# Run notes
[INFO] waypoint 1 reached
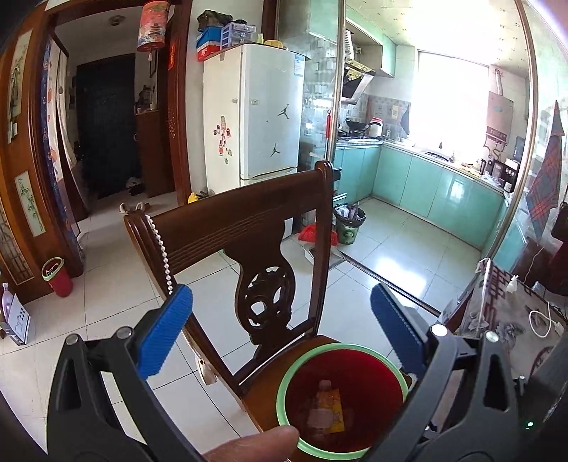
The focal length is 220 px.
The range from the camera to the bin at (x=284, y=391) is 1.0 ft.
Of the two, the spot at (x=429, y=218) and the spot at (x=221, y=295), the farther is the spot at (x=429, y=218).
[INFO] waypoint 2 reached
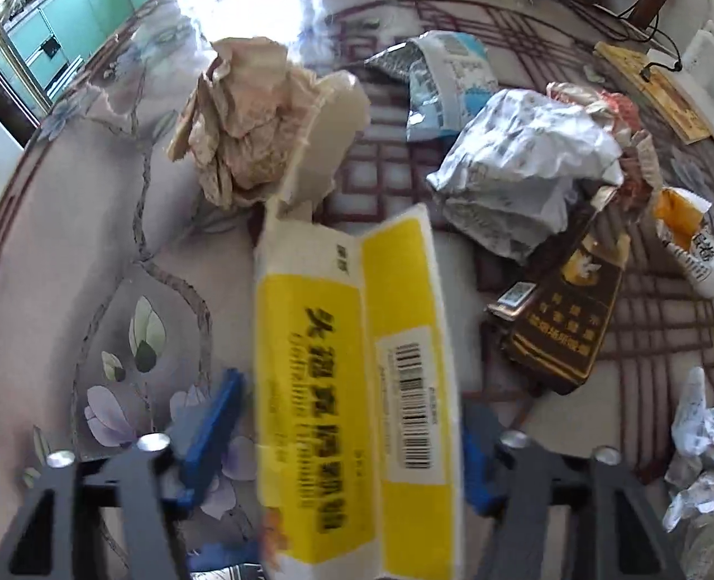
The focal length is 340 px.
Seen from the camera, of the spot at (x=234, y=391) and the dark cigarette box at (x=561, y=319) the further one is the dark cigarette box at (x=561, y=319).
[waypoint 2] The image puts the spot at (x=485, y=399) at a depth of 0.4 ft.
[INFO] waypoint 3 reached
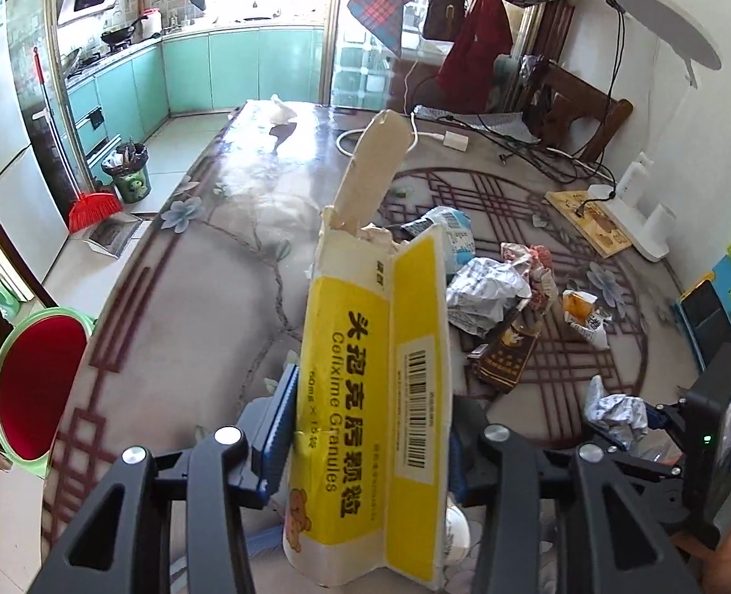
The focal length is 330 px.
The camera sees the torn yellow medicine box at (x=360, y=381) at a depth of 0.3 ft.
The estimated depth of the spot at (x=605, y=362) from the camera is 1.0 ft.
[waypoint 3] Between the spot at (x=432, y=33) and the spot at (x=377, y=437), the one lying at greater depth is the spot at (x=432, y=33).
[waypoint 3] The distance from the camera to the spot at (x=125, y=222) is 4.3 ft.
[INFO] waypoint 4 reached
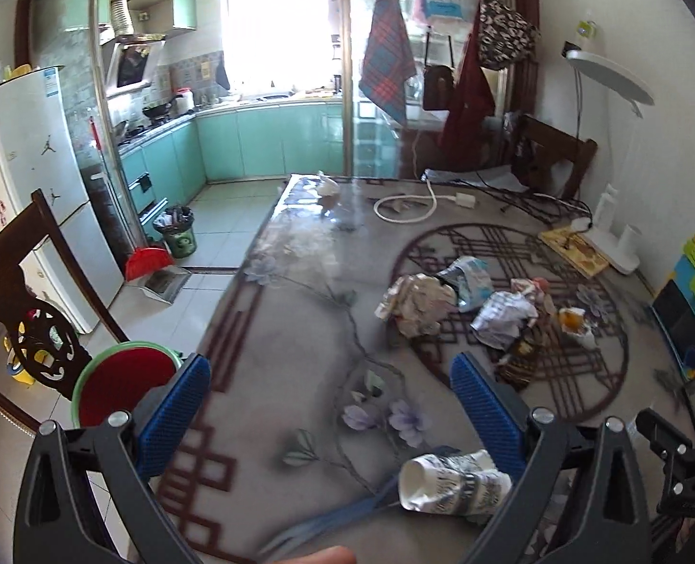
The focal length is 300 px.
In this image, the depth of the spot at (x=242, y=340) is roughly 1.1 ft.
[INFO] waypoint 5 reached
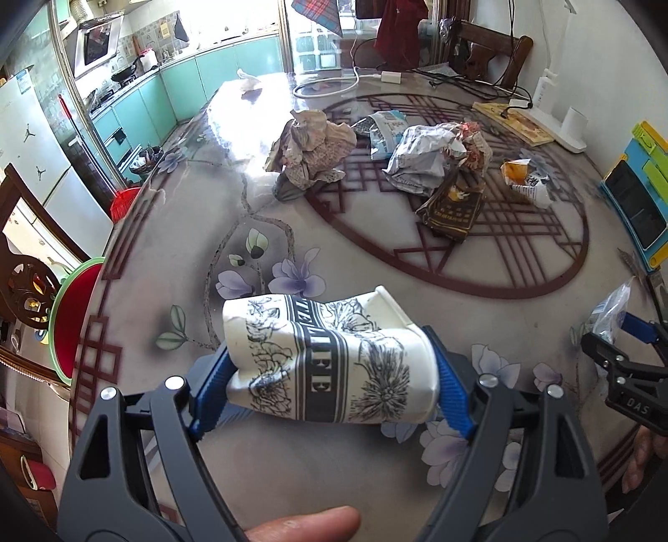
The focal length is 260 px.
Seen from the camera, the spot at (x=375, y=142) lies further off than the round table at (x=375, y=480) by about 0.5 ft.
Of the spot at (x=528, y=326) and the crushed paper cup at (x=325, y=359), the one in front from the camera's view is the crushed paper cup at (x=325, y=359).
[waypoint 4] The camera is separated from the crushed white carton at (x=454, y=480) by 0.6 ft.
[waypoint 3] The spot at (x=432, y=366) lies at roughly 0.3 ft from the camera.
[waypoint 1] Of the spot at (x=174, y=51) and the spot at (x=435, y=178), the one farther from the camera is the spot at (x=435, y=178).
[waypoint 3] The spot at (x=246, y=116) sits 1.8 ft from the camera.
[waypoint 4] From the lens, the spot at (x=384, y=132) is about 3.6 ft away.
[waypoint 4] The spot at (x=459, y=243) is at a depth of 1.7 ft.
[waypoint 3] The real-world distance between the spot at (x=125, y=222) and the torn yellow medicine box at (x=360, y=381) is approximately 5.8 ft.
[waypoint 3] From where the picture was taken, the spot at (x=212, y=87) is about 6.7 ft away.
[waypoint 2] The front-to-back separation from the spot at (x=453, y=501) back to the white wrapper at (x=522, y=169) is 0.1 ft.
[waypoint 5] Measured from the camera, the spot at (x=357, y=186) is 0.8 ft away.
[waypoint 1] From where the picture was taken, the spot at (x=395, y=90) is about 7.9 ft away.
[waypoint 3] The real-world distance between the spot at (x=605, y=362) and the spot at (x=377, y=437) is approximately 1.1 ft.
